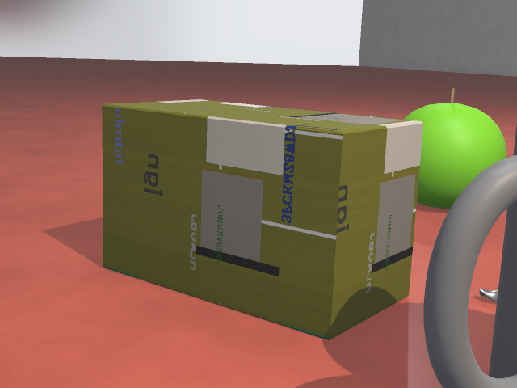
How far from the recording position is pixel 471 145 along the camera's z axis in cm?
45.7

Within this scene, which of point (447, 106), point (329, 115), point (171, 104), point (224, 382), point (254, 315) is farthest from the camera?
point (447, 106)

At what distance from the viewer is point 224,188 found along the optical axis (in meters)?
0.283

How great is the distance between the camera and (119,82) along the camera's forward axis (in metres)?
1.930

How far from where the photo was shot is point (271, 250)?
27.2 cm

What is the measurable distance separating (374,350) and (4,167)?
0.427m

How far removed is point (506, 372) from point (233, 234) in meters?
0.124

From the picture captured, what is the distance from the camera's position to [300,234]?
0.263 meters

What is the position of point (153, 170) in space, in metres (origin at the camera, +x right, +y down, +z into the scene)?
(-0.046, -0.010, 0.306)

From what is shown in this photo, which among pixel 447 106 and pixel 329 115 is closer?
pixel 329 115

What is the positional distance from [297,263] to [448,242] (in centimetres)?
11.5

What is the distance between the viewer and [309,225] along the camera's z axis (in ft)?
0.852

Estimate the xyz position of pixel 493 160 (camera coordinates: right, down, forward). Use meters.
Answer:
(0.155, -0.022, 0.464)

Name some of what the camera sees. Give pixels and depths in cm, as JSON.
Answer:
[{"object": "box", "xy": [262, 208], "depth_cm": 27.2}]

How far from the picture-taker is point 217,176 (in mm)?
284

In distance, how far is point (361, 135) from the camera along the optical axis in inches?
10.10

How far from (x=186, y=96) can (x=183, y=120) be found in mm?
1231

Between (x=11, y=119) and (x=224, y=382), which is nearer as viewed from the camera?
(x=224, y=382)
